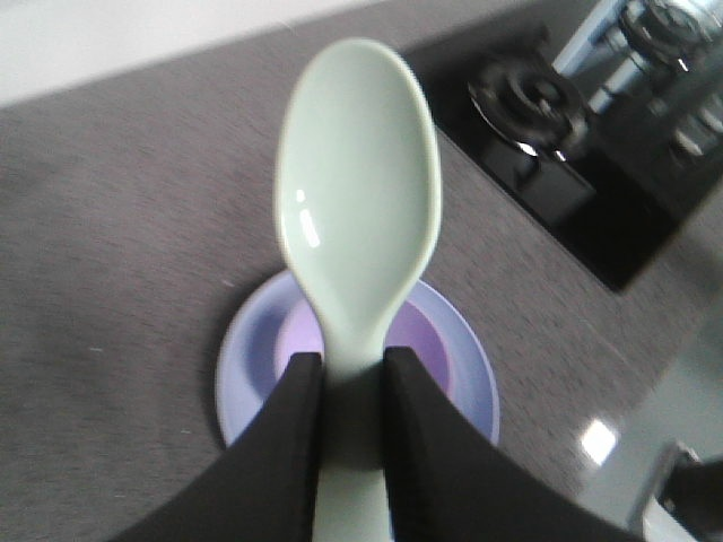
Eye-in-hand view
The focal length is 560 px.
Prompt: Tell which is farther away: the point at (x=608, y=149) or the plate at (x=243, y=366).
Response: It would be the point at (x=608, y=149).

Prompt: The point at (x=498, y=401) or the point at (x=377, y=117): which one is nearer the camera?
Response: The point at (x=377, y=117), by the look of it.

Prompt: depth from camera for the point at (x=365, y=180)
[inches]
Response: Roughly 5.2 inches.

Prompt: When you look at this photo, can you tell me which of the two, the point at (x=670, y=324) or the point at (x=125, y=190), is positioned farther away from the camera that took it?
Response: The point at (x=670, y=324) lies farther out.

